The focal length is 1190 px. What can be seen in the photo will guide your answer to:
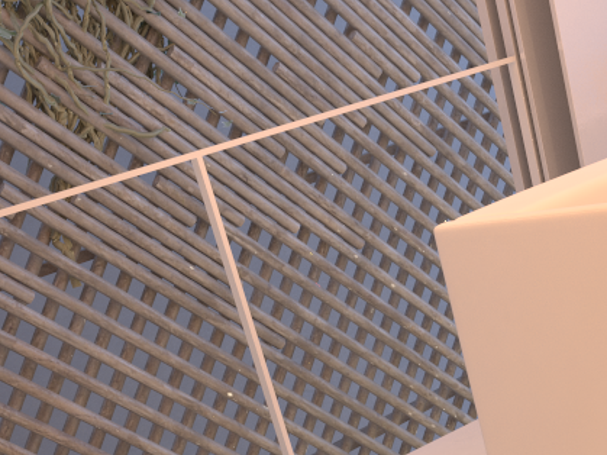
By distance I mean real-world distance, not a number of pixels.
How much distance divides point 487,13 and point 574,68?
6.8 inches

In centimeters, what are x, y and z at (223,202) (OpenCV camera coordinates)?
(-21, -5, 337)

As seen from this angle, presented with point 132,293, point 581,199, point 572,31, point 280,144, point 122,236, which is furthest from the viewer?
point 132,293

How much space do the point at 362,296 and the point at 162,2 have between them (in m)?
0.96

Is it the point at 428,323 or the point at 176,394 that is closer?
the point at 176,394

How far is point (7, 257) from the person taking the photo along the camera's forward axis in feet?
9.94

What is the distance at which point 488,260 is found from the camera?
130 centimetres

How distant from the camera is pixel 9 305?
9.67 ft

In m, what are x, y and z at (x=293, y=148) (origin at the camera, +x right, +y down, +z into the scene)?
(-0.02, -0.20, 3.54)

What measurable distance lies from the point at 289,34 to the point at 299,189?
0.41 metres

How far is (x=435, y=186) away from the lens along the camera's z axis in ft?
13.0

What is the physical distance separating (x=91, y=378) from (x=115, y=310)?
21cm

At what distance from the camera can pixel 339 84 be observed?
3665 millimetres

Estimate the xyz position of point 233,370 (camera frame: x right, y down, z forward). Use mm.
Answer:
(-195, 388, 3347)

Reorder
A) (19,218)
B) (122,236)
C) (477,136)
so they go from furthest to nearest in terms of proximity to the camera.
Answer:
(477,136)
(122,236)
(19,218)

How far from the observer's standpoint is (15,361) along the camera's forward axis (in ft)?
14.6

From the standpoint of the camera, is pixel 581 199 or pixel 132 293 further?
pixel 132 293

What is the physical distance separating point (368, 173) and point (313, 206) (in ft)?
0.79

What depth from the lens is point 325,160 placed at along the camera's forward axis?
3.61m

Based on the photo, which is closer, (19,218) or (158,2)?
(19,218)

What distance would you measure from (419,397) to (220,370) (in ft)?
4.12

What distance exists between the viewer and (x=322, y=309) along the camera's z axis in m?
3.63

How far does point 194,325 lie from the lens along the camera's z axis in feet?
10.9
